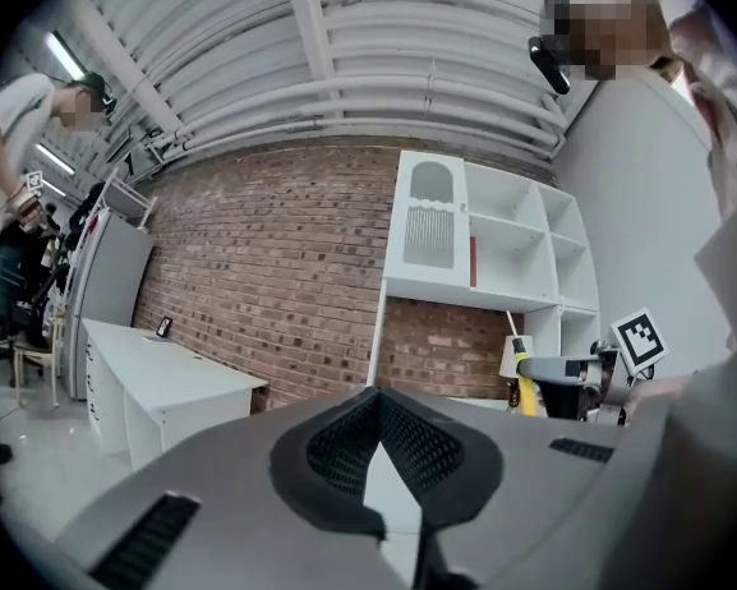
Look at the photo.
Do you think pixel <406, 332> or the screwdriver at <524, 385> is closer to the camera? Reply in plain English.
I'd say the screwdriver at <524, 385>.
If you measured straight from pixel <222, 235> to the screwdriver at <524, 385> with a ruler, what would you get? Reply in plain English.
Roughly 165.3 centimetres.
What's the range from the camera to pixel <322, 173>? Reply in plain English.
About 119.2 centimetres from the camera.
